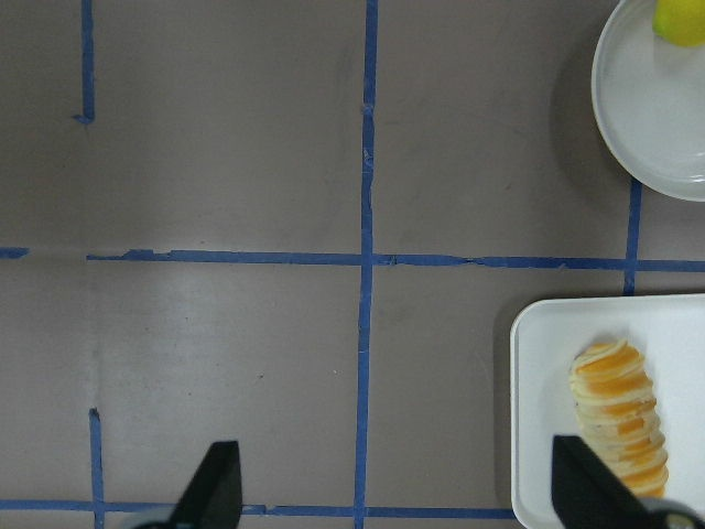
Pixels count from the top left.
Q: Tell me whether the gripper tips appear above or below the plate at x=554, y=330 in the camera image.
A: below
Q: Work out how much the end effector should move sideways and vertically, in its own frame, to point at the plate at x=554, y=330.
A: right: 16.9 cm and down: 3.5 cm
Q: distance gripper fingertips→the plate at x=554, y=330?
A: approximately 34.9 cm
